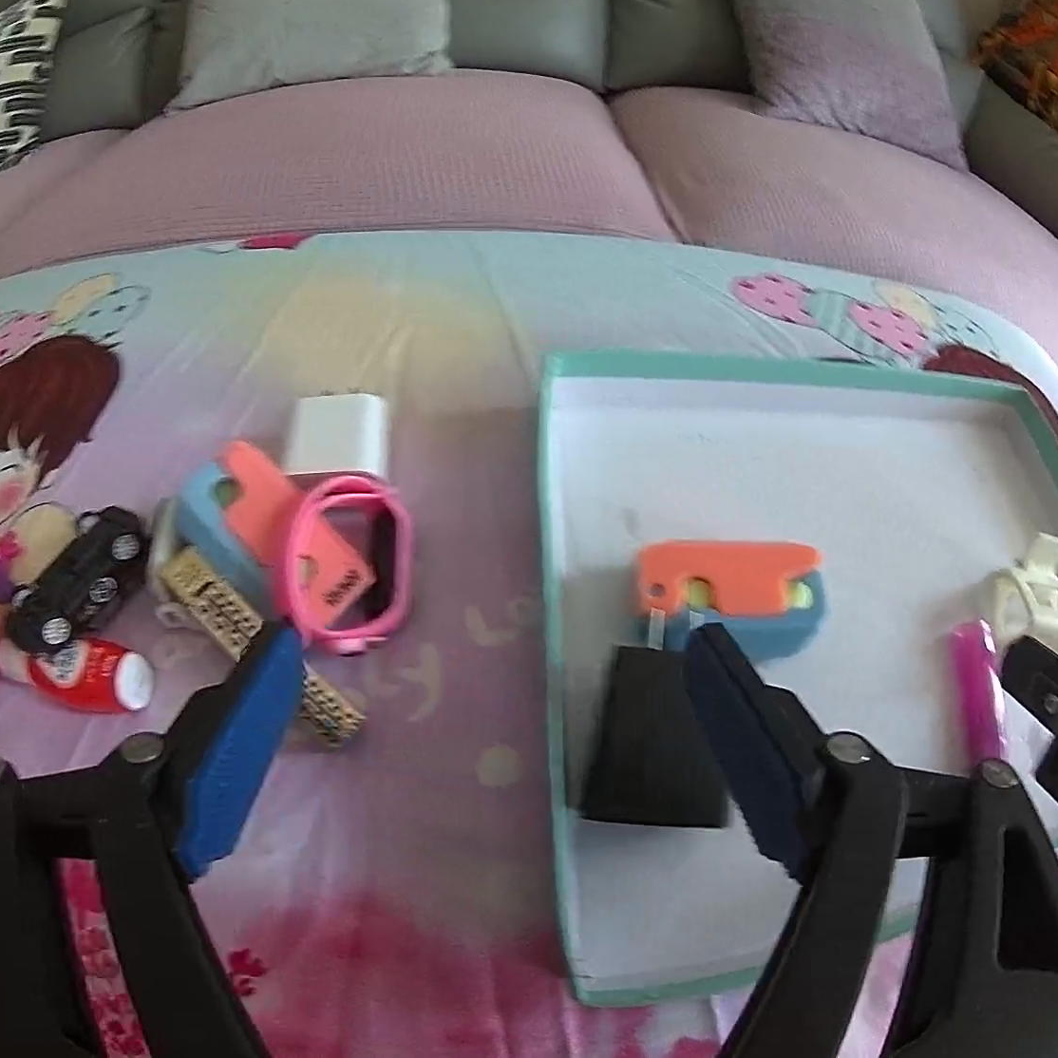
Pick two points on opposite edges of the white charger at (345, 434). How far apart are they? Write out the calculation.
Physical span ≈ 4.1 cm
Endpoints: (287, 432), (388, 436)
Span in pixels = √((388 − 287)² + (436 − 432)²) = 101 px
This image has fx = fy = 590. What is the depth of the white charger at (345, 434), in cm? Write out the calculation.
Depth = focal length × physical span / span in pixels = 590 × 4.1 / 101 = 24.0 cm
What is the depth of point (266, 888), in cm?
14.1
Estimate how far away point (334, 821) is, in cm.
15.7
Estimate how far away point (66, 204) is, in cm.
46.7
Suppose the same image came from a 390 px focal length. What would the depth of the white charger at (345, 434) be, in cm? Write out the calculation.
Depth = focal length × physical span / span in pixels = 390 × 4.1 / 101 = 15.8 cm
